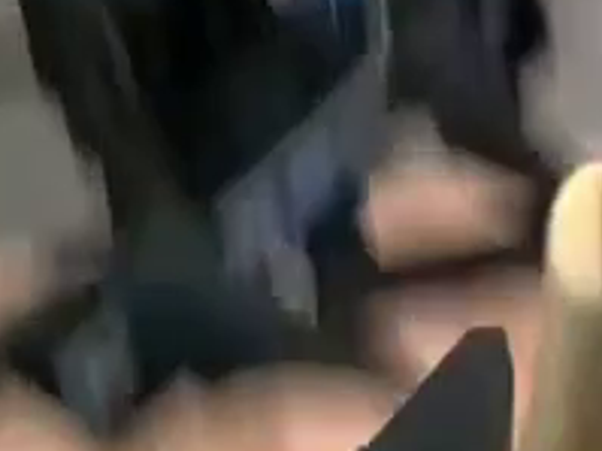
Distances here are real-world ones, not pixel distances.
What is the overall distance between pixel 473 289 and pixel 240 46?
50.7 centimetres

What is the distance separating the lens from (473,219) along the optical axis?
841mm

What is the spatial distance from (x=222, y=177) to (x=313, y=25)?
0.166ft

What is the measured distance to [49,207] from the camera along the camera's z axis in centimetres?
249.6

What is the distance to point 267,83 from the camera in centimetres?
27.1

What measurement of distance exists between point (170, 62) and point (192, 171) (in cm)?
2.9

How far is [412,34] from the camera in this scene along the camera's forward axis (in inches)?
11.26

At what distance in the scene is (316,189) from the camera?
27.6cm

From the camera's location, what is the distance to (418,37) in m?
0.287

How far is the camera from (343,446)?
61.0cm

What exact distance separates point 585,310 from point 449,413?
0.020 meters

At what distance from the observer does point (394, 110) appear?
290 millimetres

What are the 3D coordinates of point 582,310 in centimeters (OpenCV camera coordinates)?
(1.9, 0.6, 6.5)

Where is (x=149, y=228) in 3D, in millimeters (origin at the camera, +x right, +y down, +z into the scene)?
(-35, 1, 250)

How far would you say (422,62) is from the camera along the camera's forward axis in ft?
0.943

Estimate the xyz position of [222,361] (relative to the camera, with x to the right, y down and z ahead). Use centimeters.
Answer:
(-2.1, 3.8, 28.3)
